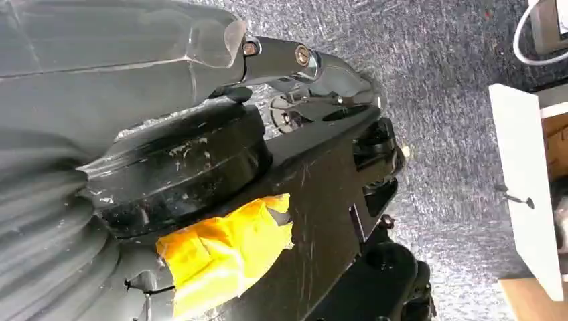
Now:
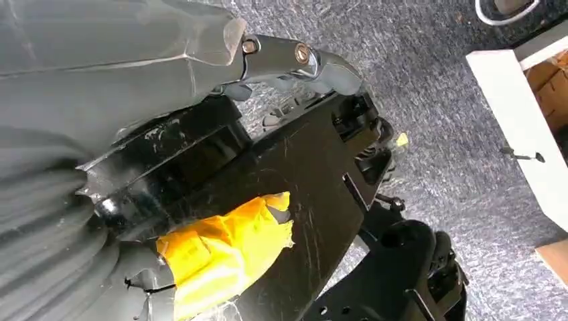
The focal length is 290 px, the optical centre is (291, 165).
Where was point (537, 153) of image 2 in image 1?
[529, 198]
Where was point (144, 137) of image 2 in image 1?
[168, 153]
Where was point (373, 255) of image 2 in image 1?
[354, 272]
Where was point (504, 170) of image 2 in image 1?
[492, 204]
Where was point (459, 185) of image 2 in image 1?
[446, 207]
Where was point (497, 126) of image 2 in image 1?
[498, 161]
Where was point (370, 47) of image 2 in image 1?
[397, 54]
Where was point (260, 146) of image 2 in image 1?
[279, 171]
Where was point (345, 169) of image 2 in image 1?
[353, 201]
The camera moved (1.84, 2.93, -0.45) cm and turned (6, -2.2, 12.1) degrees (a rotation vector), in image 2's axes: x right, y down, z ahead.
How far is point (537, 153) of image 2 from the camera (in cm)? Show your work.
Match in image 1: (529, 198)
Lens distortion: small
Corrected for the turn = (529, 198) rotated by (-6, 2.2, -12.1) degrees = (555, 176)
Parallax in y = 176 − 153 = 23 px
Pixels from centre = 176 − 165 = 11 px
Depth = (focal length × move down − pixels from centre × move ahead) / parallax = (290 × 2.93 − 11 × (-0.45)) / 23 = (849.7 − (-4.95)) / 23 = 854.65 / 23 = 37.2 cm
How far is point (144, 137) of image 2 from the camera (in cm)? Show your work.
Match in image 1: (168, 153)
Lens distortion: small
Corrected for the turn = (168, 153) rotated by (-6, 2.2, -12.1) degrees = (184, 208)
Parallax in y = 208 − 137 = 71 px
Pixels from centre = 208 − 165 = 43 px
Depth = (focal length × move down − pixels from centre × move ahead) / parallax = (290 × 2.93 − 43 × (-0.45)) / 71 = (849.7 − (-19.35)) / 71 = 869.05 / 71 = 12.2 cm
